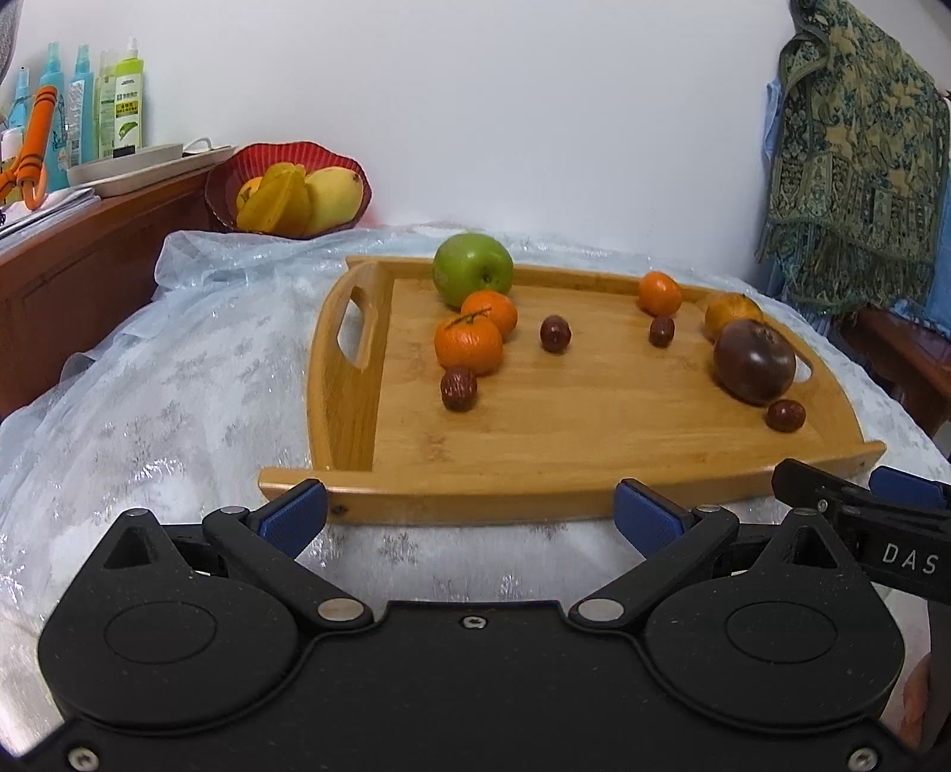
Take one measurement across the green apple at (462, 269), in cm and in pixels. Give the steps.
True span ≈ 5.7 cm
Opposite edges: (433, 279), (510, 255)
Apparent span = √((510 − 433)² + (279 − 255)²) = 81 px
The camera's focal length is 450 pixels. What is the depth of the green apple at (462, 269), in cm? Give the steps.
Depth = focal length × true span / apparent span = 450 × 5.7 / 81 = 31.7 cm
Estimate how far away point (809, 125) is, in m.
0.536
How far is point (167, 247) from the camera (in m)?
0.340
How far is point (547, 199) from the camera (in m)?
0.671
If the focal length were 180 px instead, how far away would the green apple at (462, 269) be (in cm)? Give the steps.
Depth = focal length × true span / apparent span = 180 × 5.7 / 81 = 12.7 cm
